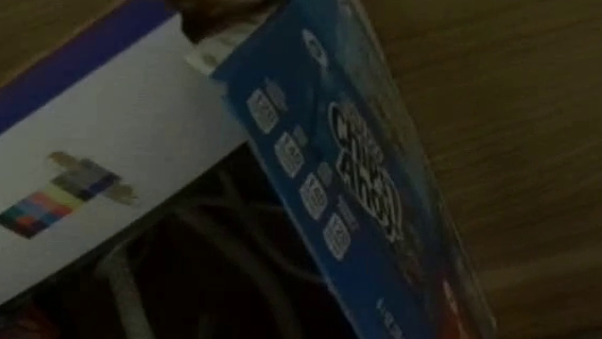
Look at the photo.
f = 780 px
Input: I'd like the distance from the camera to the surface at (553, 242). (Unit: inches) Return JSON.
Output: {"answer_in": 17.7}
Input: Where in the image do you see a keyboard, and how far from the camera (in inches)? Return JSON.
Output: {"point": null, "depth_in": null}
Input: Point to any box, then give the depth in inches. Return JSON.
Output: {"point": [354, 169], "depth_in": 10.2}
